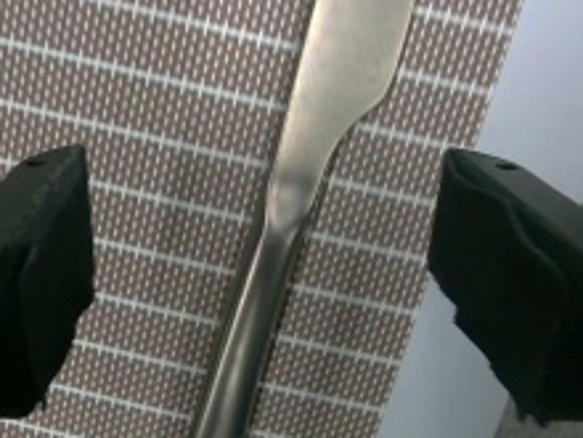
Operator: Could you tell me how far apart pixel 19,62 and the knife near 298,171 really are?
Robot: About 6.5 cm, straight-line.
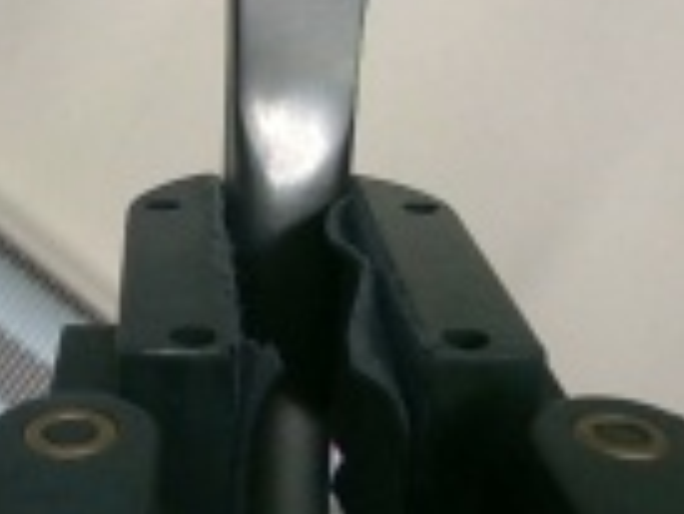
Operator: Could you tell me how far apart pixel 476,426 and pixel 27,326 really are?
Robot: About 14.6 cm, straight-line.
